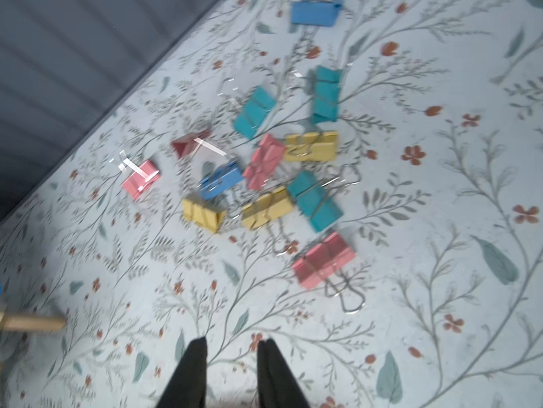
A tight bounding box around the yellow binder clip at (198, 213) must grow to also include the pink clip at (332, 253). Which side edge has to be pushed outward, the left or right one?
right
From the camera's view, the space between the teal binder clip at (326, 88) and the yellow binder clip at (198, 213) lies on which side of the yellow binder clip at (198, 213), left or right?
right
